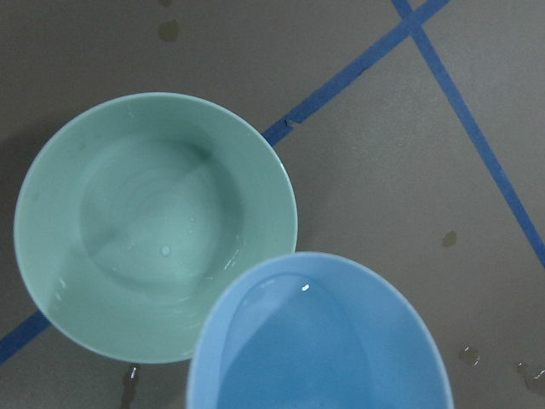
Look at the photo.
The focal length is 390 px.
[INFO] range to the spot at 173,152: 8.0 in
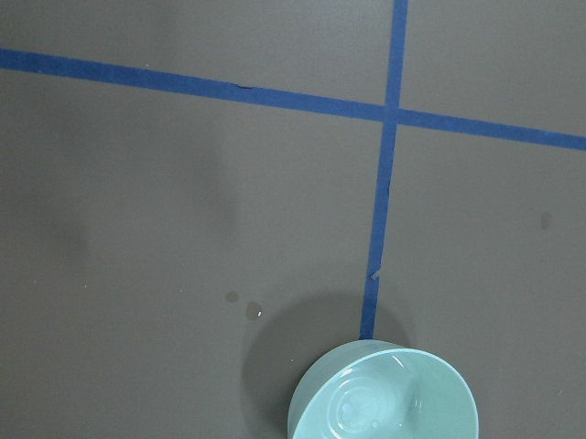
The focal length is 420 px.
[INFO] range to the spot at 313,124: 10.2 in
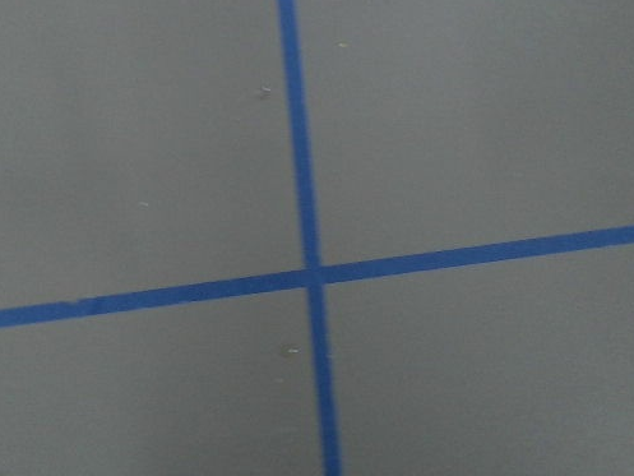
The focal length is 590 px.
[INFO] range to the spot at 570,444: 13.5 in
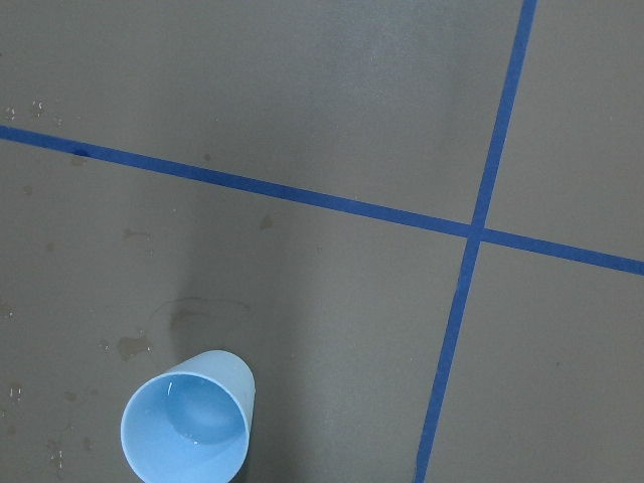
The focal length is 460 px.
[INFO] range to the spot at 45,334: 14.1 in
